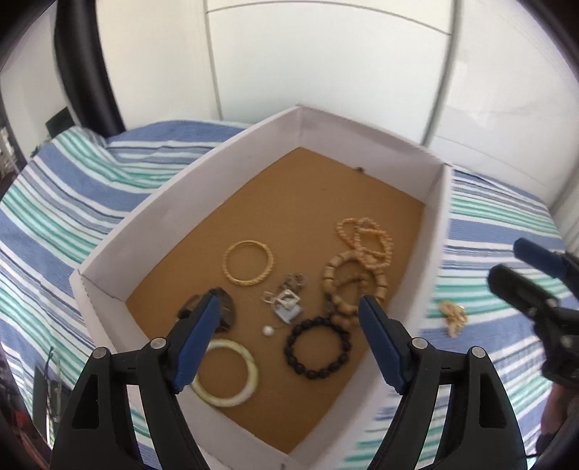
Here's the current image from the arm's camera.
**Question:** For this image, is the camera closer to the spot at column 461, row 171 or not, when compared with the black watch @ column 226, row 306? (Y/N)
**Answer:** N

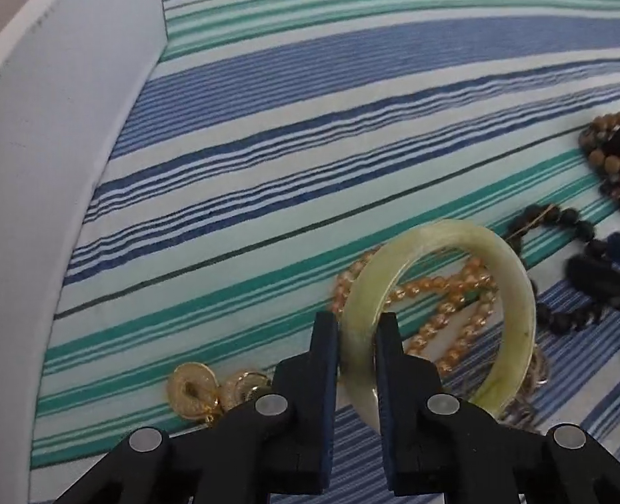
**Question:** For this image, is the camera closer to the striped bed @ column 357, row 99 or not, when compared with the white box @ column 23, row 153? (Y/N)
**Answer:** N

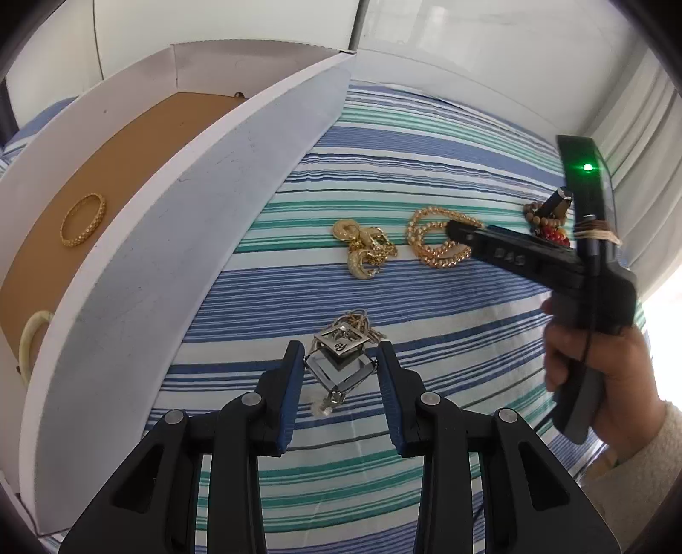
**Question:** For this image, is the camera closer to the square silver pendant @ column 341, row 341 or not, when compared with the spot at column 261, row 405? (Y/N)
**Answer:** N

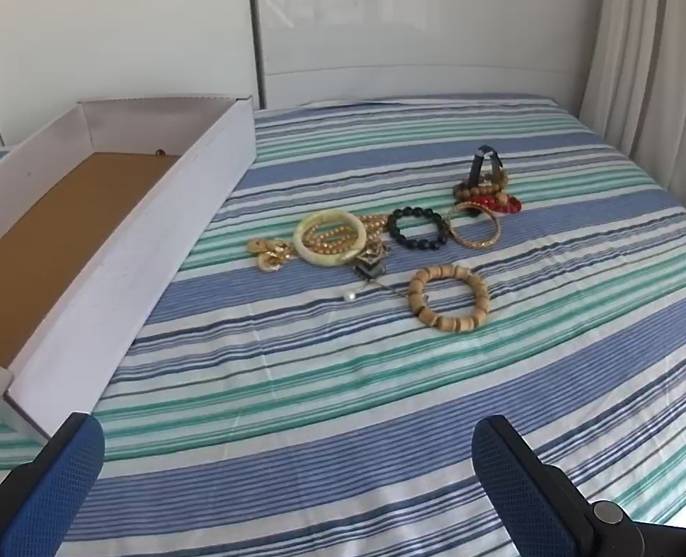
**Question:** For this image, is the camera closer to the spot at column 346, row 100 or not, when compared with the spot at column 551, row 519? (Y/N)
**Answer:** N

